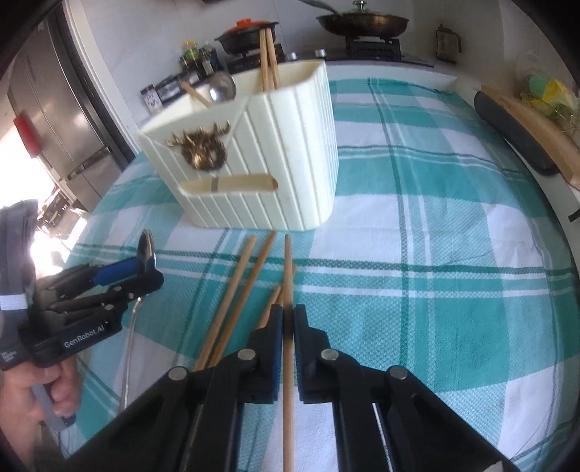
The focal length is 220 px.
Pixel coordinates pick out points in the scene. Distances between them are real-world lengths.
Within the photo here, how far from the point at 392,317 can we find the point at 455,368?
6.5cm

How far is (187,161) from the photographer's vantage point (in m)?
0.151

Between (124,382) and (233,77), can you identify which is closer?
(124,382)

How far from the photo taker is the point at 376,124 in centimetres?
28.5

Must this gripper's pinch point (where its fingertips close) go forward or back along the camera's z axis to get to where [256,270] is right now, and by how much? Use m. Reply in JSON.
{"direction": "forward", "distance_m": 0.055}

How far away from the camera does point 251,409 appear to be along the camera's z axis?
125 millimetres

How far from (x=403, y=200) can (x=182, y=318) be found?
0.234m

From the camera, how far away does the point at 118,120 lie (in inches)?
20.44

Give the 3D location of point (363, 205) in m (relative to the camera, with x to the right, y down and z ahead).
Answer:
(0.073, -0.043, 0.200)

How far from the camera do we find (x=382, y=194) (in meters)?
0.202

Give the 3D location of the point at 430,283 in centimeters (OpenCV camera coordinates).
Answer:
(11.1, 2.5, 14.5)

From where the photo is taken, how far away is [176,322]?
0.577 feet

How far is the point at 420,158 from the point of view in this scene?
0.221m

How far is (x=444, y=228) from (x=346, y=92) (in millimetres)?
400

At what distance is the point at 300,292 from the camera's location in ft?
0.554

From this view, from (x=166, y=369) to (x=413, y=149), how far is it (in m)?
0.364

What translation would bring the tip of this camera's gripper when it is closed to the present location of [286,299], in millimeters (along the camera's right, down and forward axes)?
(-1, -8, 1)

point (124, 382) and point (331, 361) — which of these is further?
point (124, 382)

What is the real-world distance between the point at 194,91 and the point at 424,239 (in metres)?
0.284

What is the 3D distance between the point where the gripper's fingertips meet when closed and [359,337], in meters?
0.055

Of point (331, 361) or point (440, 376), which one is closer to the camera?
point (331, 361)

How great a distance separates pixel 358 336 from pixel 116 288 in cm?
18.3

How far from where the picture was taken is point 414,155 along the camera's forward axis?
226 millimetres

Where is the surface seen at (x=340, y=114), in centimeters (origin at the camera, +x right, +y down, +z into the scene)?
(9.3, -23.6, 32.4)

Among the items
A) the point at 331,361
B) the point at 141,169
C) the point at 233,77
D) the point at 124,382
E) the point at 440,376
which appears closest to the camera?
the point at 331,361

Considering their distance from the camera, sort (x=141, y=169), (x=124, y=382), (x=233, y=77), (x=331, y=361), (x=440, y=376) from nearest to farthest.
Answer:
(x=331, y=361)
(x=440, y=376)
(x=124, y=382)
(x=233, y=77)
(x=141, y=169)

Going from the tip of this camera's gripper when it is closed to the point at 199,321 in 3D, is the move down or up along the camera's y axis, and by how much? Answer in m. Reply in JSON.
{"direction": "down", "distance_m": 0.023}
